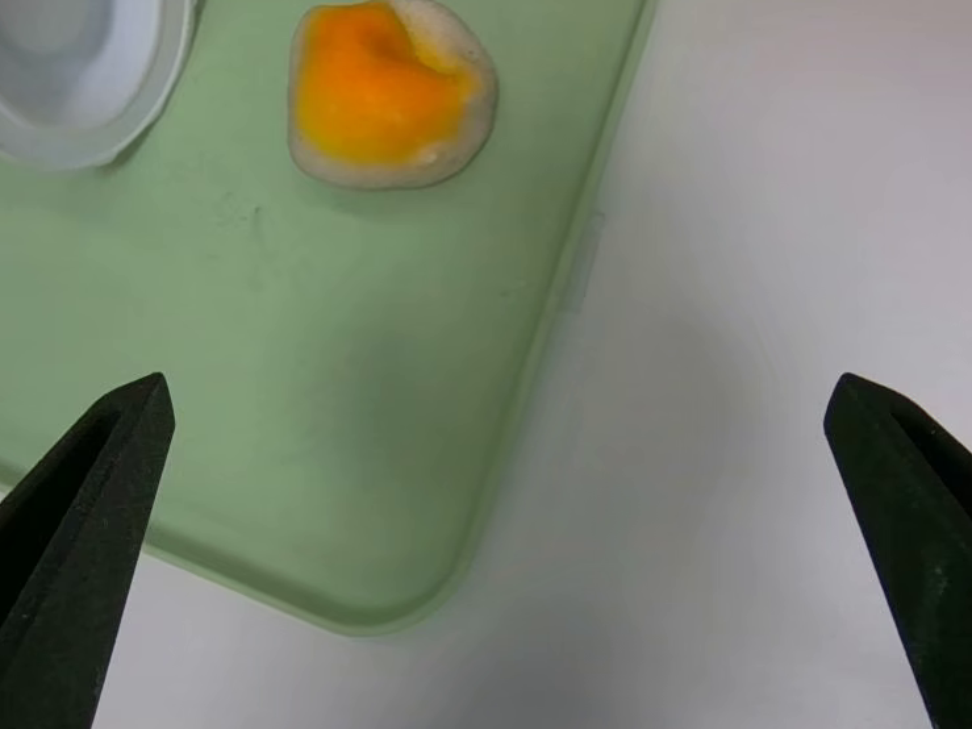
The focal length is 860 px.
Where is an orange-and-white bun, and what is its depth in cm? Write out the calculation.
Pixel: (395, 76)
Edges: (290, 92), (496, 92)
Apparent size = 496 - 290 = 206 px
Physical size ≈ 5.9 cm
Depth = focal length × physical size / apparent size = 860 × 5.9 / 206 = 24.6 cm
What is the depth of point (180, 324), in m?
0.287
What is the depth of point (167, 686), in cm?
27.0
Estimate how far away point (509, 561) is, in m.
0.245
